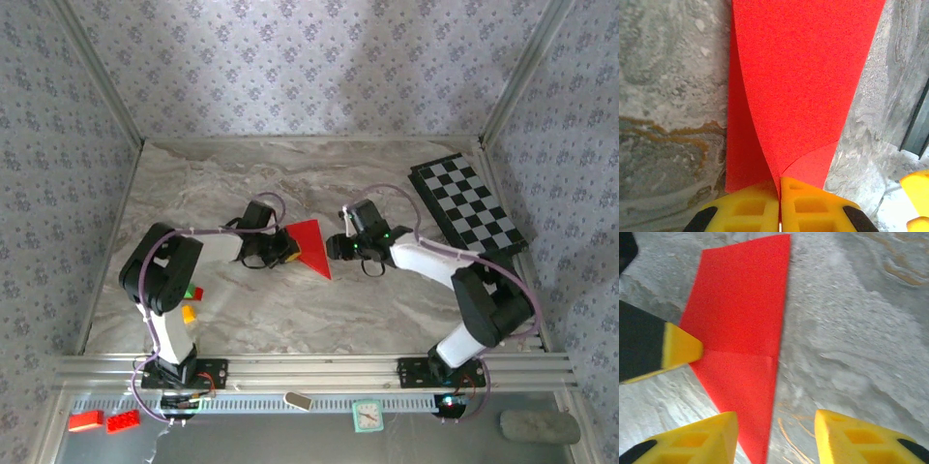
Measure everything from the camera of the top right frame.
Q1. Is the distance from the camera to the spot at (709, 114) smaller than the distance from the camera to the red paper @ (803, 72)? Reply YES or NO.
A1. YES

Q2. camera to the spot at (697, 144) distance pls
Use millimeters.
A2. 64 mm

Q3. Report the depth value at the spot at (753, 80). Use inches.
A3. 2.8 in

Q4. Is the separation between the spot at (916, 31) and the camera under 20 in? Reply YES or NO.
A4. YES

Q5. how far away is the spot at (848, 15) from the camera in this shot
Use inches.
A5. 3.7 in

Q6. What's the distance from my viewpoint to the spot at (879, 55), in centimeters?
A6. 14.8 cm

